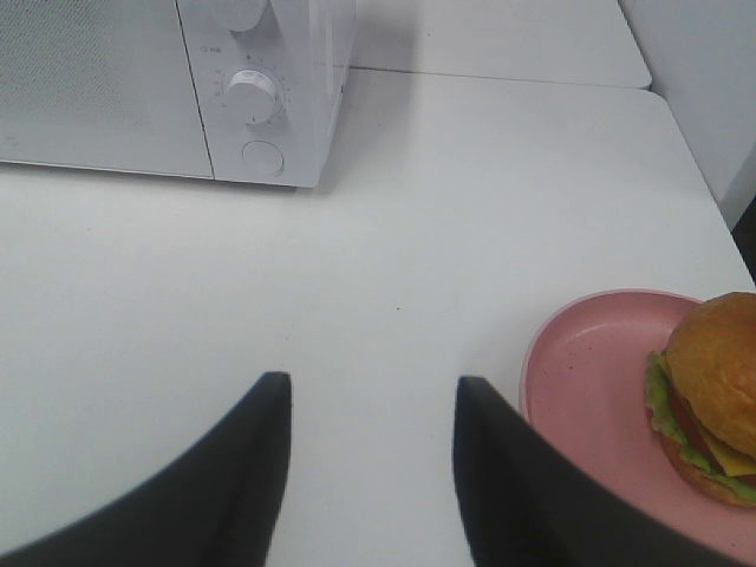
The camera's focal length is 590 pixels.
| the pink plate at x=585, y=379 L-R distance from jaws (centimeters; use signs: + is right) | +13.5 |
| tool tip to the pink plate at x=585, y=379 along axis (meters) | 0.237 |
